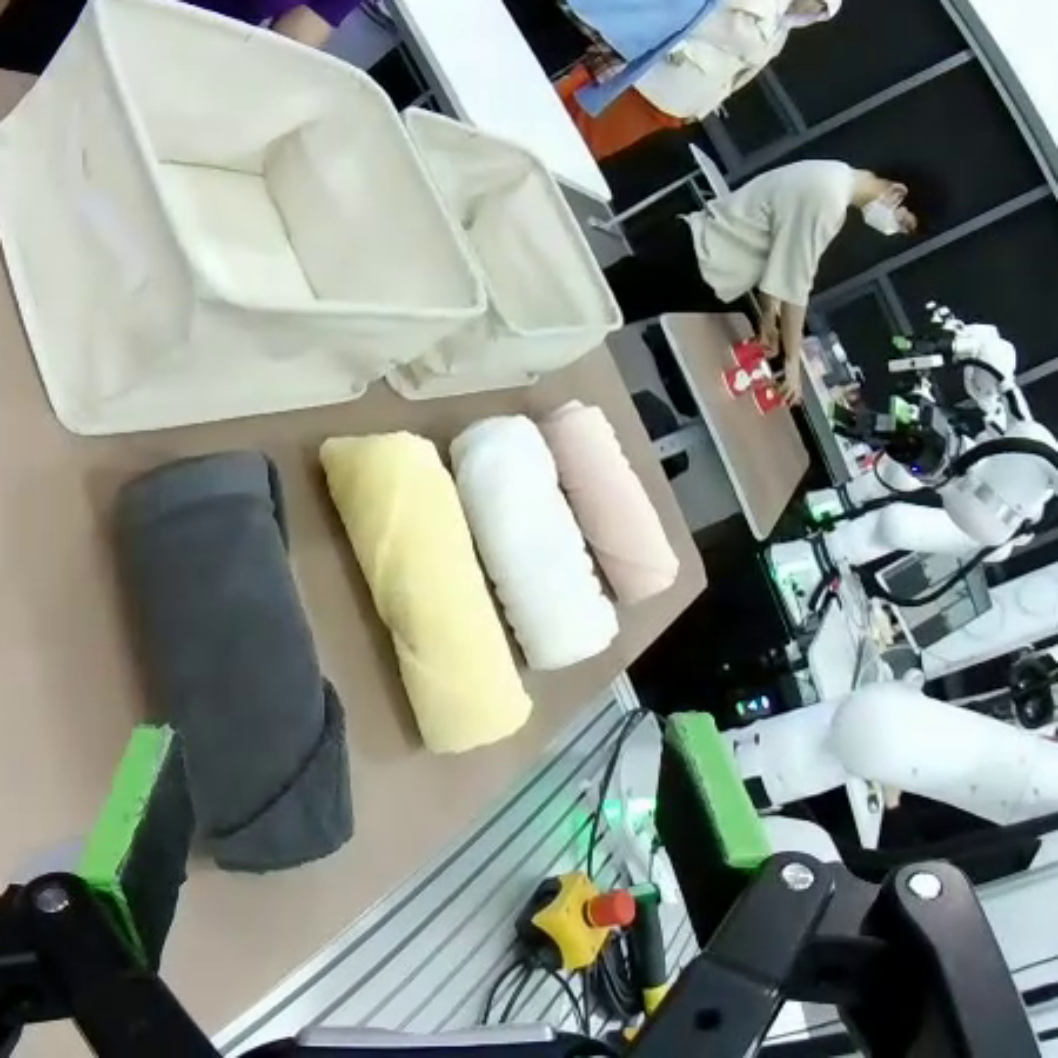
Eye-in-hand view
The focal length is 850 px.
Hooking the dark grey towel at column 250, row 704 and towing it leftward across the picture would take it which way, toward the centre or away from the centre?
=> away from the centre
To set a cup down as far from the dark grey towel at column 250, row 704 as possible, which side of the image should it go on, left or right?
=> right
